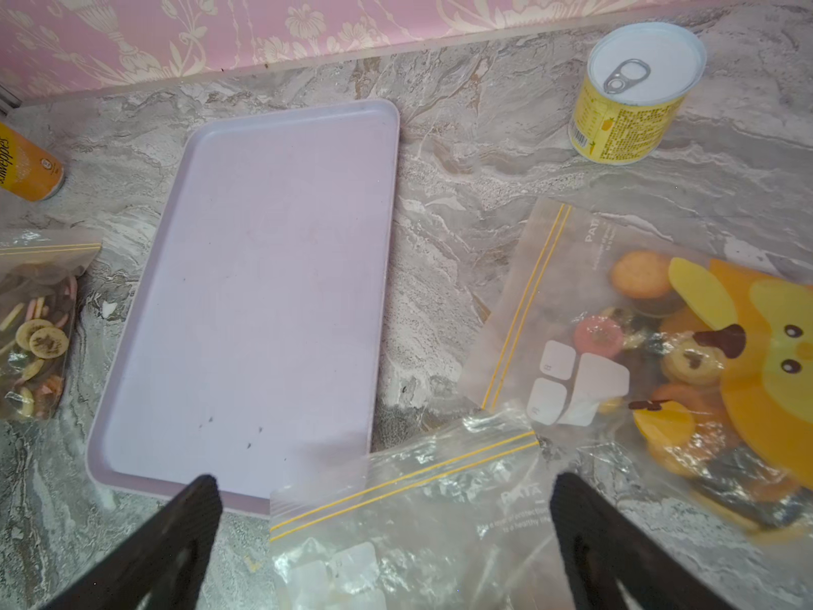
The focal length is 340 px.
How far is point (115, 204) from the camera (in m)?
0.438
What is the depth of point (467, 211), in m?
0.317
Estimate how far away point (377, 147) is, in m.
0.361
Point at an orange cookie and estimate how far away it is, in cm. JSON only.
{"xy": [639, 272], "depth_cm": 25.0}
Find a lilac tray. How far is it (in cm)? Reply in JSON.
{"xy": [240, 392], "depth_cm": 30.8}
